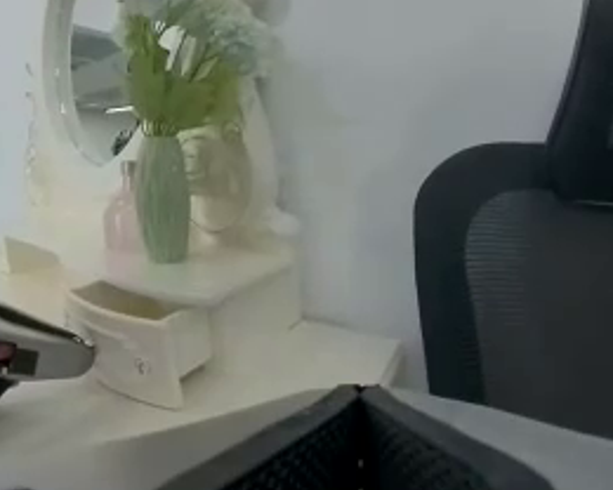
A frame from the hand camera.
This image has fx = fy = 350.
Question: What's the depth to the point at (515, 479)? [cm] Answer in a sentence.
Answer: The depth of the point at (515, 479) is 5.5 centimetres.

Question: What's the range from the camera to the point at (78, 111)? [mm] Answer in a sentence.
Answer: Relative to the camera, the point at (78, 111) sits at a depth of 641 millimetres.

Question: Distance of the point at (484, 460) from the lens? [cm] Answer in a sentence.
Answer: In camera coordinates, the point at (484, 460) has a depth of 6.3 centimetres.

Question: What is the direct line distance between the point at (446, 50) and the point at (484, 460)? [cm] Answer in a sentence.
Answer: The point at (446, 50) and the point at (484, 460) sit about 36.0 centimetres from each other.

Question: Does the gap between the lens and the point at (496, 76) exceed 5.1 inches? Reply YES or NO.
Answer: YES.

